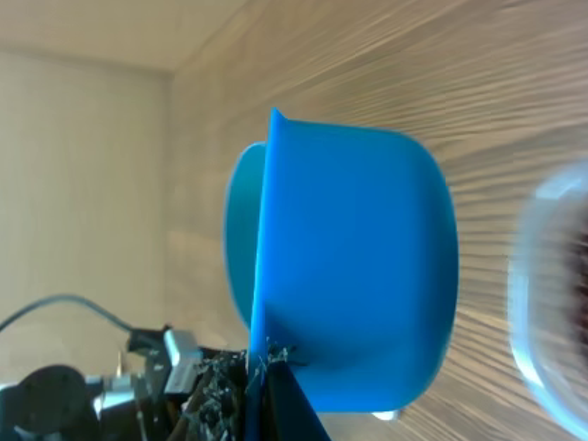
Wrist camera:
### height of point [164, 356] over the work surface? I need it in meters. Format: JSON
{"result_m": 0.171}

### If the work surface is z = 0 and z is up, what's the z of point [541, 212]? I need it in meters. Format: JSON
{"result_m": 0.072}

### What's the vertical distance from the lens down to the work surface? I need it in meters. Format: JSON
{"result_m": 0.264}

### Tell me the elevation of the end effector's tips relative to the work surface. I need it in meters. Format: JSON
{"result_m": 0.223}

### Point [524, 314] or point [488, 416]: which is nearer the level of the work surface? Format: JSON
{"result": "point [488, 416]"}

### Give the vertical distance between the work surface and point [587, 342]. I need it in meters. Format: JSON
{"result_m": 0.046}

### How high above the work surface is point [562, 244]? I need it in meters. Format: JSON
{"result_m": 0.058}

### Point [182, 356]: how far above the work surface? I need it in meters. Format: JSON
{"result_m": 0.159}

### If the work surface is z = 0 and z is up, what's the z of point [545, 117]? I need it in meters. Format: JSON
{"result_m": 0.000}

